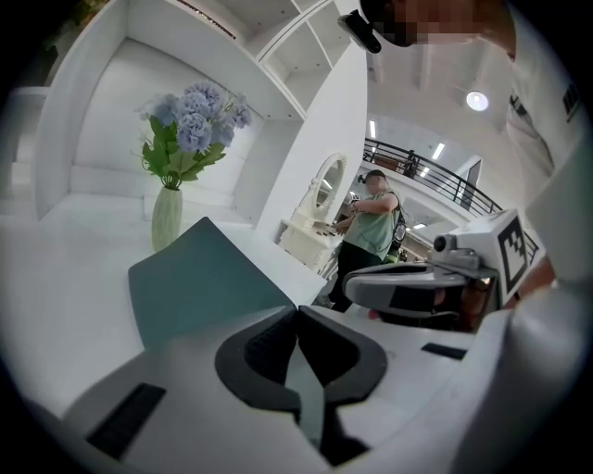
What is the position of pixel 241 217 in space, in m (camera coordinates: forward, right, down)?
(0.627, -0.254, -0.092)

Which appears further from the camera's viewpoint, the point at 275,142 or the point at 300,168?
the point at 300,168

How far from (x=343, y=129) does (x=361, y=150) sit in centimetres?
89.8

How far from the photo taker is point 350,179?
194.8 cm

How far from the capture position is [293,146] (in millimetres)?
510

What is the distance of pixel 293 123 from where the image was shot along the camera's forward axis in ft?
1.633

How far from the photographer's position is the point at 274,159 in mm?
544

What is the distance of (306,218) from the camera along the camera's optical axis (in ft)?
3.937

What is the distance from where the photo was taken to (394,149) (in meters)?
3.368

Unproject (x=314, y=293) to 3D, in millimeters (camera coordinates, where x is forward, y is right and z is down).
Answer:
(351, 49, 148)

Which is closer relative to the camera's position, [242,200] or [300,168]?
[242,200]

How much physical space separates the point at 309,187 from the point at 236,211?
2.533 feet

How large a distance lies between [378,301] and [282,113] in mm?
686

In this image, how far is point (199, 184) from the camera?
513 mm

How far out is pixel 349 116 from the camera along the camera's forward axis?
1.085 meters

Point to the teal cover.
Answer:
[200, 283]

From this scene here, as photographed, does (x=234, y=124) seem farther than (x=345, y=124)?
No

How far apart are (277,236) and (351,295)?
1.120 m

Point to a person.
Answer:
[371, 231]
